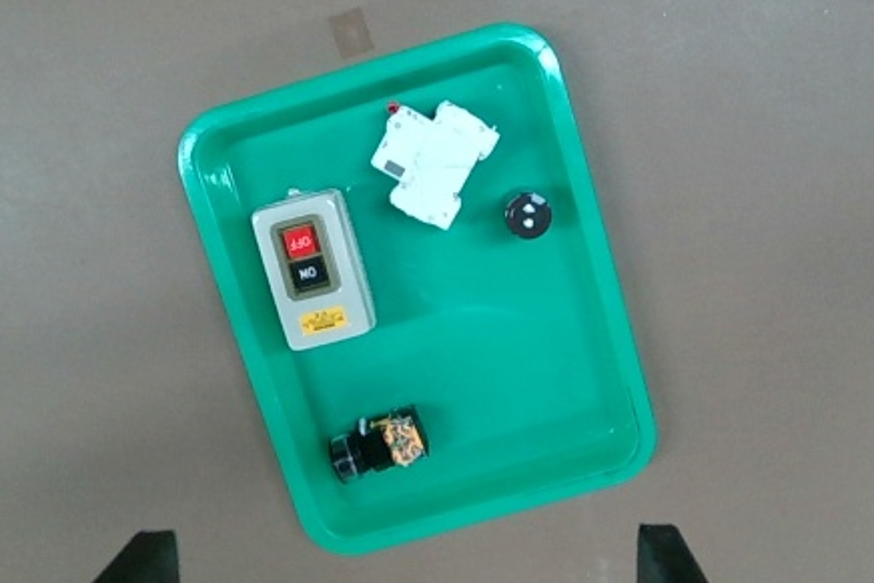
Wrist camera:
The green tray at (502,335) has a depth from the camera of fifty-six centimetres.
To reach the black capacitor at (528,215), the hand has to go right.
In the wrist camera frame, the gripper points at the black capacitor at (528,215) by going up.
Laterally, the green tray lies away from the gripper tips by four centimetres right.
